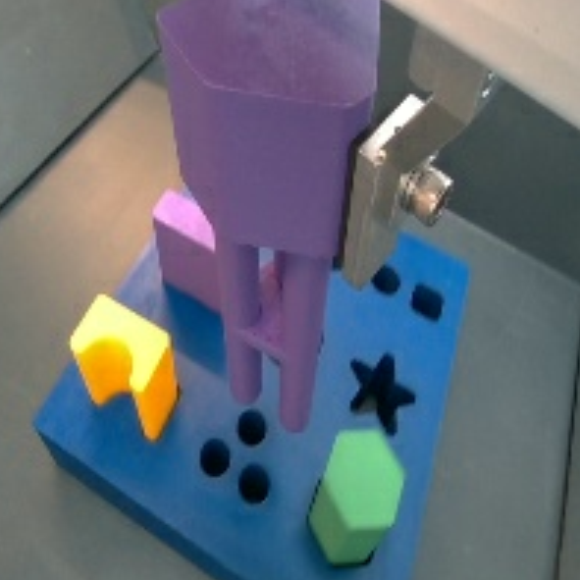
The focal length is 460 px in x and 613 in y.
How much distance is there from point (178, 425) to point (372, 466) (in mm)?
121

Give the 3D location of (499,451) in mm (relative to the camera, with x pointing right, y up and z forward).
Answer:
(158, -92, 351)

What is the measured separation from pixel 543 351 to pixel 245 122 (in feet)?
1.204

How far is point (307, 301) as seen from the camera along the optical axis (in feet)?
0.532

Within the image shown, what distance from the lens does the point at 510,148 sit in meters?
0.411

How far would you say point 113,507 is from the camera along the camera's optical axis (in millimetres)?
304

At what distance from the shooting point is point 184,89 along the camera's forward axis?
126 millimetres

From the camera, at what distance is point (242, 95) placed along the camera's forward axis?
0.114m

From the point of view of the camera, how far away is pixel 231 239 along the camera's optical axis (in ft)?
0.477

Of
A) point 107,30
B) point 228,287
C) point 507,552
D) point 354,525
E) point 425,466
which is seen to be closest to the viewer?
point 228,287

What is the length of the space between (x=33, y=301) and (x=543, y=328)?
1.421 feet

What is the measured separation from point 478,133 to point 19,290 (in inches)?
16.17

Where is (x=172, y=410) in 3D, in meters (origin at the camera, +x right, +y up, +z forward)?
(-0.074, -0.057, 0.286)

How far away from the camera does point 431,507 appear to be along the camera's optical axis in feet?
1.073

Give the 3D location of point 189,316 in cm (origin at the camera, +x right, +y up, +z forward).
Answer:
(-6.9, -1.4, 31.7)

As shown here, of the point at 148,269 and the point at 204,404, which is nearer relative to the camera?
the point at 204,404

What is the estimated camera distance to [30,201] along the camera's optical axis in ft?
1.350

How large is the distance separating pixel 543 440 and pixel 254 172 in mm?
331

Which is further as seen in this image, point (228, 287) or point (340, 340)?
point (340, 340)

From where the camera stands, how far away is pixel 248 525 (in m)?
0.261

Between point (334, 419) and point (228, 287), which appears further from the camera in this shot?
point (334, 419)

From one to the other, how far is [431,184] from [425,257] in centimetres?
24.9

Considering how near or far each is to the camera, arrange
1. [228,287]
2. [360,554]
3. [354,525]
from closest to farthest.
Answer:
[228,287], [354,525], [360,554]
